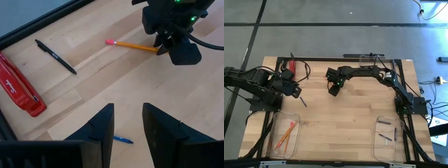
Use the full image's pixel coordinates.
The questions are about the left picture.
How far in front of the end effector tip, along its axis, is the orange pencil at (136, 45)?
33.3cm
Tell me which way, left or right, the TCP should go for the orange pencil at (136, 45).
right
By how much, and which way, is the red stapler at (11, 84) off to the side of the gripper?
left: 22.0cm
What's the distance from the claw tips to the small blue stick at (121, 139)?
25.9cm
